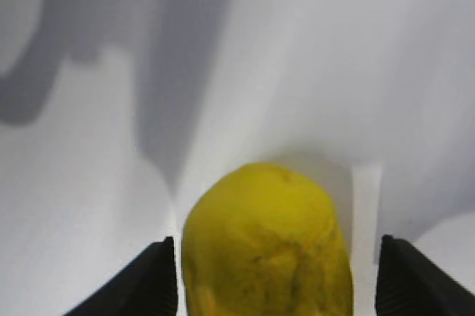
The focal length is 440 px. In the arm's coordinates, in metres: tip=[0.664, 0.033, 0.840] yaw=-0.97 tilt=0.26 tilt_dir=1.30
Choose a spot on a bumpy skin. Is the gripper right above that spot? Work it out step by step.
Bumpy skin: pixel (269, 289)
Where the gripper would land: (274, 270)
Offset right in the image ≈ 0.001 m
Offset up in the image ≈ 0.002 m
Image right, in the arm's axes = (cos(yaw), sin(yaw)) = (cos(-0.97), sin(-0.97)) = (0.565, -0.825)
Image up, in the arm's axes = (-sin(yaw), cos(yaw)) = (0.825, 0.565)
Move = offset right * image right + offset up * image up = 0.001 * (0.565, -0.825) + 0.002 * (0.825, 0.565) = (0.002, 0.000) m
New position = tip + move = (0.664, 0.033) + (0.002, 0.000) = (0.666, 0.033) m
Distance to move = sqrt(0.002^2 + 0.000^2) = 0.002 m
Lined up (within 0.02 m)? 0.002 < 0.02, so yes
